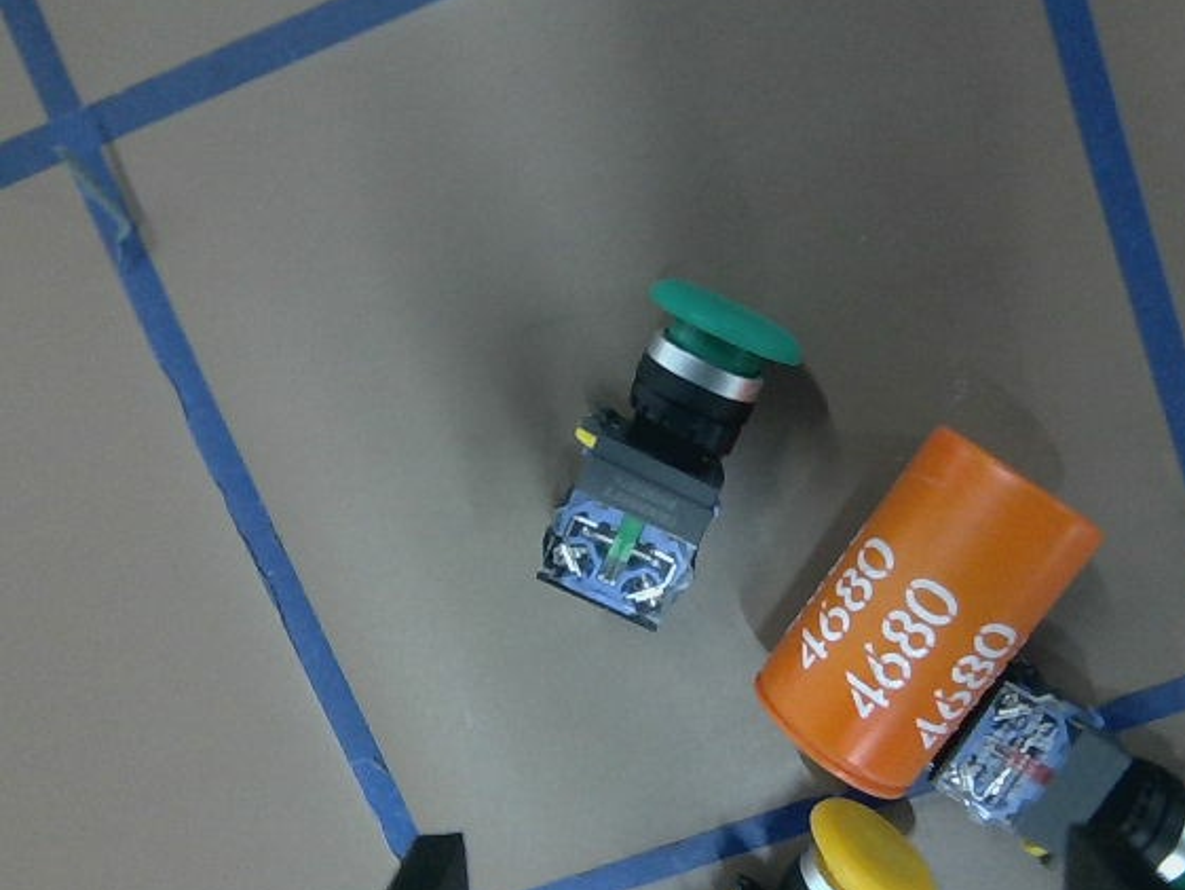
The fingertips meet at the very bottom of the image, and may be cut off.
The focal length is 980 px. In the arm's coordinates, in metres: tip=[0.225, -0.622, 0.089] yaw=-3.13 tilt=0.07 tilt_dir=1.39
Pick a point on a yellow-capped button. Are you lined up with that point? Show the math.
Yellow-capped button: at (871, 861)
Where the gripper would land: (735, 638)
Offset right in the picture ≈ 0.032 m
Offset up in the picture ≈ -0.050 m
Picture right, in the arm's axes = (cos(yaw), sin(yaw)) = (cos(-3.13), sin(-3.13)) = (-1.000, -0.012)
Picture up, in the arm's axes = (-sin(yaw), cos(yaw)) = (0.012, -1.000)
Move = offset right × picture right + offset up × picture up = 0.032 × (-1.000, -0.012) + (-0.050) × (0.012, -1.000) = (-0.033, 0.050) m
Target = tip + move = (0.225, -0.622) + (-0.033, 0.050) = (0.192, -0.572) m
Length of the move = √((-0.033)² + 0.050²) = 0.060 m
Lined up (within 0.02 m)? 0.060 ≥ 0.02, so no
